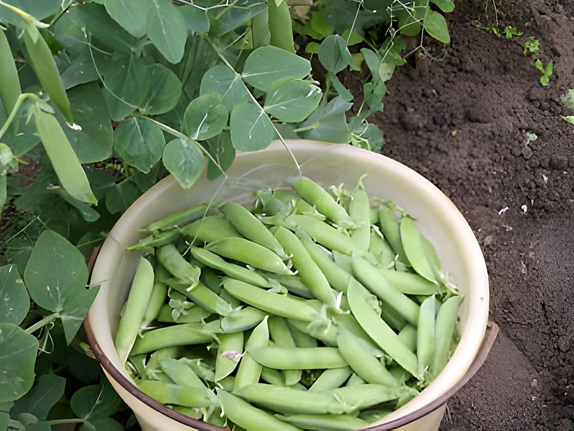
Please estimate the real-world length of the pea pod located at (x=291, y=399), taking its longest visible dimension. Measure in cm. Answer: 7.8 cm
Would the pea pod located at (x=291, y=399) go between two walls 3.4 cm apart? Return a boolean. Answer: true
Need depth of the pea pod located at (x=291, y=399) from the camera. Measure in cm. Answer: 63.5 cm
